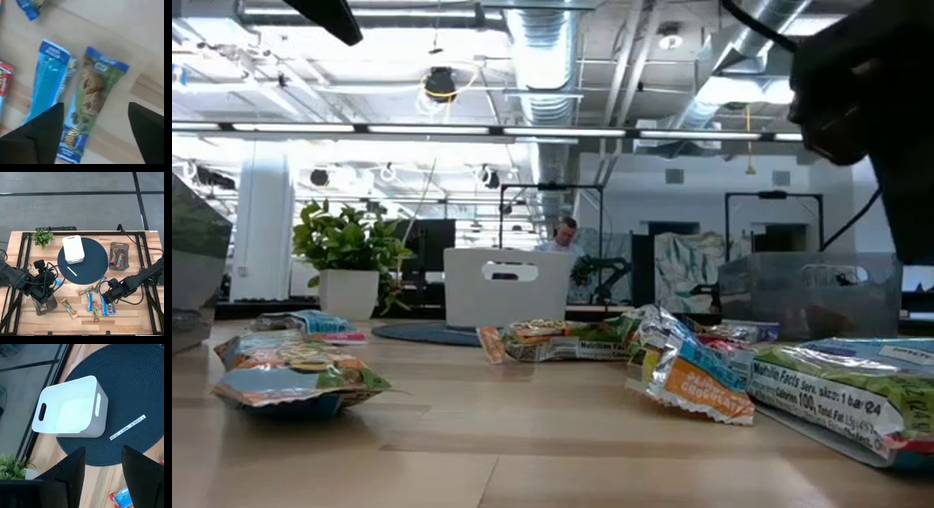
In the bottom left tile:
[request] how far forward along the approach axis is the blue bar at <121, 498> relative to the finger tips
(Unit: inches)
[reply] around 5 inches
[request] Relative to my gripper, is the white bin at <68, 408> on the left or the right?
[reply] left
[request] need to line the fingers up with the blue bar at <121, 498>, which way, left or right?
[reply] right
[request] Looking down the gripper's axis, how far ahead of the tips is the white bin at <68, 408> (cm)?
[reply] around 36 centimetres
